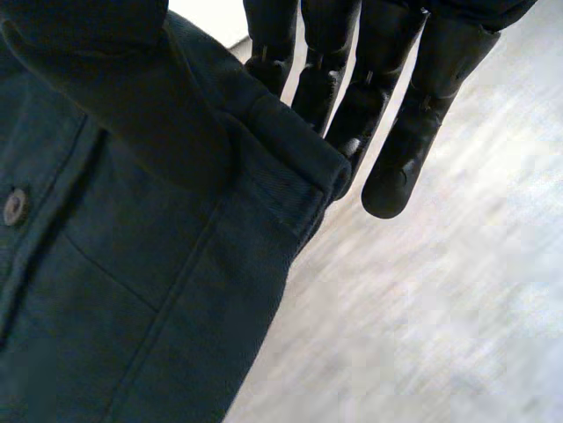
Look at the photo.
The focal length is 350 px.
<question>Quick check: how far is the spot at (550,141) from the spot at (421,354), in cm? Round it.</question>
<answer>50 centimetres or so.</answer>
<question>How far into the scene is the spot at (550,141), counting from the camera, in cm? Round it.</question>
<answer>67 centimetres, roughly.</answer>
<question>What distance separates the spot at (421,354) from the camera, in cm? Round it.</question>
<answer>The depth is 50 centimetres.</answer>
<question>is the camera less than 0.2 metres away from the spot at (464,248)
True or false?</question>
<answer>false</answer>
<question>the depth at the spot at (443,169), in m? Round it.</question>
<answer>It's roughly 0.67 metres from the lens.</answer>
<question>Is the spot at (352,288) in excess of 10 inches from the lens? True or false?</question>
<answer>true</answer>
